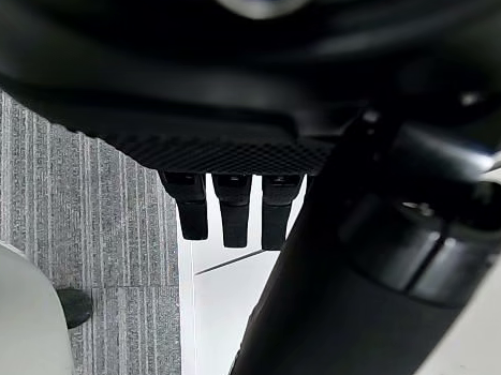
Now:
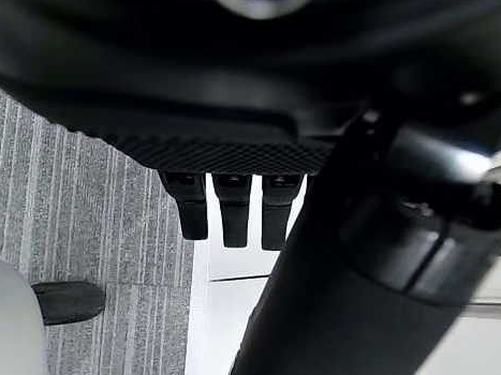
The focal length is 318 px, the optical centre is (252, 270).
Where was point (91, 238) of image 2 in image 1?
[72, 245]
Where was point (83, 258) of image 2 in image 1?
[65, 266]
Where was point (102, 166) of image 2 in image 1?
[75, 172]
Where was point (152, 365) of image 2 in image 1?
[148, 367]
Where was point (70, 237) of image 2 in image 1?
[50, 246]
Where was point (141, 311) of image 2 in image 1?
[130, 313]
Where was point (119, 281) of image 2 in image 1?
[105, 285]
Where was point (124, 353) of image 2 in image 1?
[118, 356]
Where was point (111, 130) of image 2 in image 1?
on the gripper
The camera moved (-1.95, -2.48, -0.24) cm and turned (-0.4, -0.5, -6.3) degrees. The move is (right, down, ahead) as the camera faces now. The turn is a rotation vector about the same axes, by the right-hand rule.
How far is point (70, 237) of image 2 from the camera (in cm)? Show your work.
Same point in image 1: (50, 246)
Lens distortion: small
Corrected for the turn = (50, 246) rotated by (0.4, 0.5, 6.3) degrees = (58, 222)
Parallax in y = 222 - 237 = -15 px
Pixels from centre = 222 - 270 = -48 px
Depth = (focal length * move down - pixels from centre * move ahead) / parallax = (318 * (-2.48) - (-48) * (-0.24)) / (-15) = (-788.64 - 11.52) / (-15) = -800.16 / (-15) = 53.3 cm
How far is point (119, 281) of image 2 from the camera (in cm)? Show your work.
Same point in image 1: (105, 285)
Lens distortion: small
Corrected for the turn = (105, 285) rotated by (0.4, 0.5, 6.3) degrees = (108, 267)
Parallax in y = 267 - 281 = -14 px
Pixels from centre = 267 - 270 = -3 px
Depth = (focal length * move down - pixels from centre * move ahead) / parallax = (318 * (-2.48) - (-3) * (-0.24)) / (-14) = (-788.64 - 0.72) / (-14) = -789.36 / (-14) = 56.4 cm
